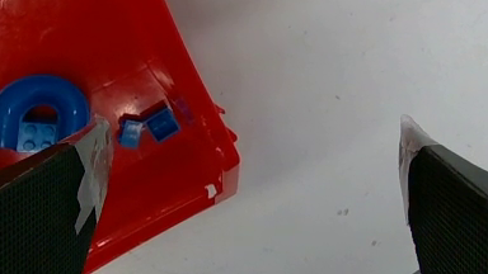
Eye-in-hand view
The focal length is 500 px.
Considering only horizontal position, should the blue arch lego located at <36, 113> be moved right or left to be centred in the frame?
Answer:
Right
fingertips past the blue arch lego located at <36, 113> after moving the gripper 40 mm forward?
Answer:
No
